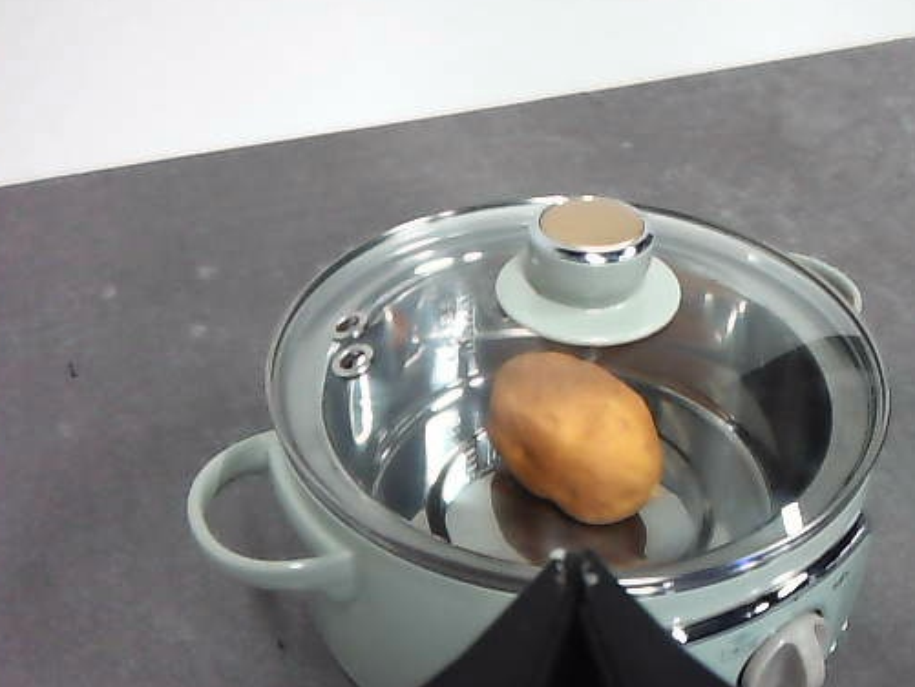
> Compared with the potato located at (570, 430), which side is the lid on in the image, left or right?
Right.
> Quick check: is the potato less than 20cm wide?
Yes.
